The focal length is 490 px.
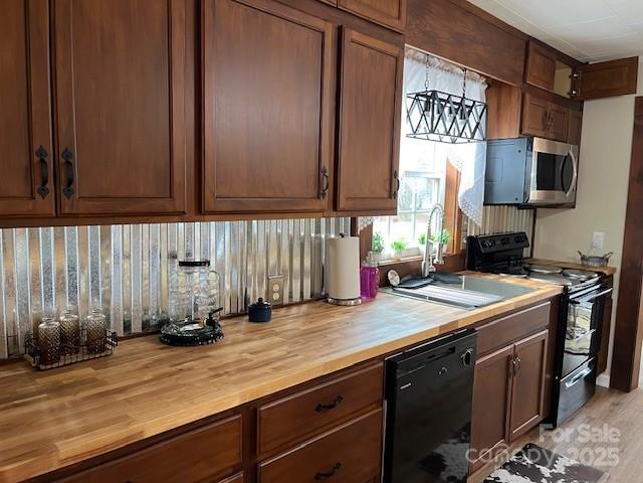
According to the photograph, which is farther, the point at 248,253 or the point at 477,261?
the point at 477,261

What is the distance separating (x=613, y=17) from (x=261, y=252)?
2336 millimetres

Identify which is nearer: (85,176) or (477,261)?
(85,176)

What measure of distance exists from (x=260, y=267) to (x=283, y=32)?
94 centimetres

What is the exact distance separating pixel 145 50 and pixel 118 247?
0.65 m

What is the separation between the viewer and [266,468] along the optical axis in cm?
139

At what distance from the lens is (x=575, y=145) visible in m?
3.68

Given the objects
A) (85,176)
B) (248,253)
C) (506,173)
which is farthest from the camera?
(506,173)

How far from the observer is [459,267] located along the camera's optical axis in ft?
10.9

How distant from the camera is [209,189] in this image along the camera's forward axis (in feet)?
5.04

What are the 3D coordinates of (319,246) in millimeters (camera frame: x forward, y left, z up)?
(2346, 7, -22)

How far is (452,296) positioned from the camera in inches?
100

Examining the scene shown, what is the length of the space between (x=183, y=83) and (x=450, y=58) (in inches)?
62.8

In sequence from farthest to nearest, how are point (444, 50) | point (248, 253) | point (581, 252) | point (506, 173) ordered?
1. point (581, 252)
2. point (506, 173)
3. point (444, 50)
4. point (248, 253)

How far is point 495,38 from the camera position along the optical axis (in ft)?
9.18

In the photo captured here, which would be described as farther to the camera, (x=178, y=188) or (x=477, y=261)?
(x=477, y=261)

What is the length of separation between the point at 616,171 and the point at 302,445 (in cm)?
331

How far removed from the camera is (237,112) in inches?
62.5

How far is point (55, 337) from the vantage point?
1.42m

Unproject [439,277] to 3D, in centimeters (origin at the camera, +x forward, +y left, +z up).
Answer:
(295, -71, -22)

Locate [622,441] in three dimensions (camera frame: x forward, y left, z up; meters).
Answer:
(2.95, -1.82, -1.21)

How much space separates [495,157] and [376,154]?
1.46m

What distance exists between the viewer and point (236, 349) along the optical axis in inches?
63.8
